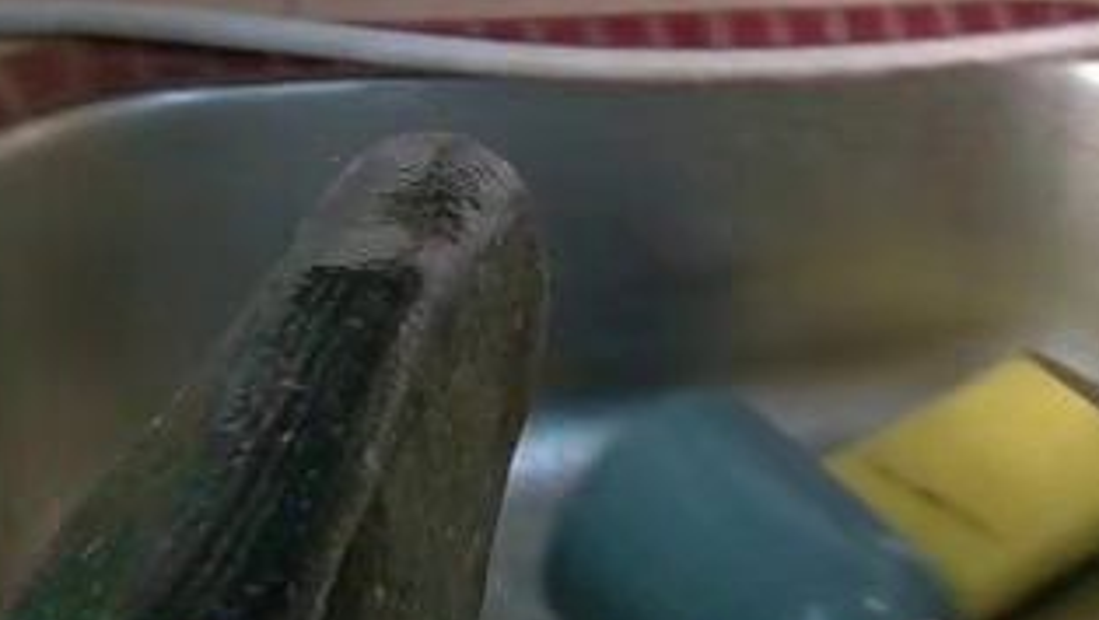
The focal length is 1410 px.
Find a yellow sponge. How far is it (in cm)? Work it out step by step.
Pixel: (1006, 481)
Edges: (954, 390), (1069, 570)
Apparent span = √((1069 − 954)² + (570 − 390)²) = 214 px
Physical span ≈ 7.1 cm
Distance = focal length × physical span ÷ apparent span = 1410 × 7.1 ÷ 214 = 46.8 cm
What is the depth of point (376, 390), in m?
0.07
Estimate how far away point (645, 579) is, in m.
0.37
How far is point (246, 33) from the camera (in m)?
0.40
